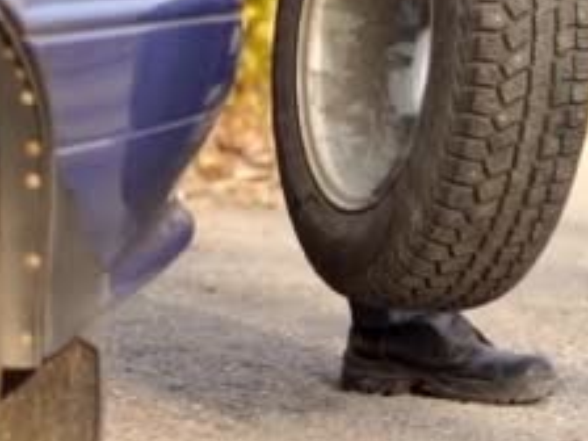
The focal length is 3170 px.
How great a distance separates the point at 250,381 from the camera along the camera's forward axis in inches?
257

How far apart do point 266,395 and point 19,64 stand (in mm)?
2089

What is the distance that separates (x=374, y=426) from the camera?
19.8ft

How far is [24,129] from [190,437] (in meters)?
1.62

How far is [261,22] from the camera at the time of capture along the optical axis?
34.9 feet

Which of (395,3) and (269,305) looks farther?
(269,305)

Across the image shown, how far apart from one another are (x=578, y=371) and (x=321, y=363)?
1.80 feet

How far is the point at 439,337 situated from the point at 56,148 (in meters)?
1.86

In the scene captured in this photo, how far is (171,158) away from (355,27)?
1.17 meters

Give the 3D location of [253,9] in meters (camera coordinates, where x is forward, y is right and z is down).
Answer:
(10.62, -0.14, -0.71)

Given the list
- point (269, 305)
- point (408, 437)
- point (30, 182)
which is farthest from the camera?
point (269, 305)

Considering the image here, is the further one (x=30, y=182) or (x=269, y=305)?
(x=269, y=305)

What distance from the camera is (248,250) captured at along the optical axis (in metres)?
8.51

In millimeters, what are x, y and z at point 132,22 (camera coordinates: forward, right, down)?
(4720, -240, -295)

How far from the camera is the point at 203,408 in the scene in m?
6.22

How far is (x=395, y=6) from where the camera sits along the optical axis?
19.7 ft

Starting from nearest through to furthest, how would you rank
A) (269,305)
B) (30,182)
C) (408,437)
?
(30,182), (408,437), (269,305)

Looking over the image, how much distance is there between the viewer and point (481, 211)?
217 inches

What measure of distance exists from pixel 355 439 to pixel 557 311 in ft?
5.59

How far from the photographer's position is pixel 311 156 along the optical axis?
6027 mm

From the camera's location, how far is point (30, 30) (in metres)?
4.39

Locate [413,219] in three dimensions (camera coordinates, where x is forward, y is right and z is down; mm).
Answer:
(5586, 211, -2)

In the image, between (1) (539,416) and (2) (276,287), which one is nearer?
(1) (539,416)
